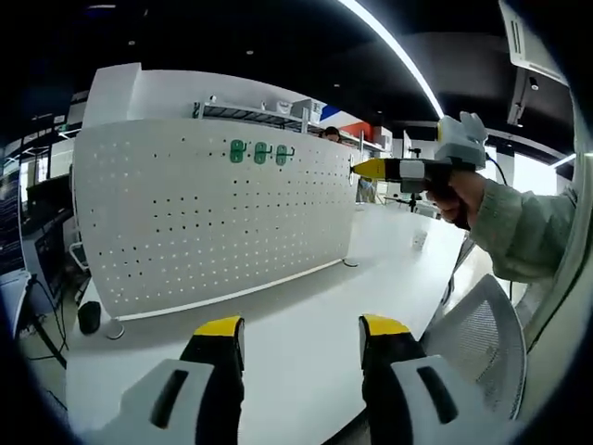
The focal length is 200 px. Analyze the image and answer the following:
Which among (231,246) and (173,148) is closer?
(173,148)

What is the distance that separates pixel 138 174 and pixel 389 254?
81.6 cm

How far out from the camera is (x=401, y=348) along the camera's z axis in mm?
69

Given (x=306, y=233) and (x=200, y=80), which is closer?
(x=306, y=233)

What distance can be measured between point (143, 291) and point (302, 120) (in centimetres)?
288.7

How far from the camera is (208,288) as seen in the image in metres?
0.369

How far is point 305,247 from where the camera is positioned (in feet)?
1.709

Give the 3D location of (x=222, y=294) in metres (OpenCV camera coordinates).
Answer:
(-0.172, 0.150, 0.395)

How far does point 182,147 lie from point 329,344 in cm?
42.7

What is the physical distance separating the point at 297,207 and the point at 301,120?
8.640ft

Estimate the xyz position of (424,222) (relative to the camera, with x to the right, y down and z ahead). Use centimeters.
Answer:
(105.2, -3.9, 141.3)

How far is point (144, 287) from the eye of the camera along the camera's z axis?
273 mm

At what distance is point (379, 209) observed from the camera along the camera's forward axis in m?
1.745

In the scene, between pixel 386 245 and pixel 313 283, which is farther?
pixel 386 245

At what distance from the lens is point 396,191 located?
467.7 cm

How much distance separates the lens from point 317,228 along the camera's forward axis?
53.1 centimetres

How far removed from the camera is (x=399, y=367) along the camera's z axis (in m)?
0.054

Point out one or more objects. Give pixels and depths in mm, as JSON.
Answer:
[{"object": "white desk", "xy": [306, 297], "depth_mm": 444}]
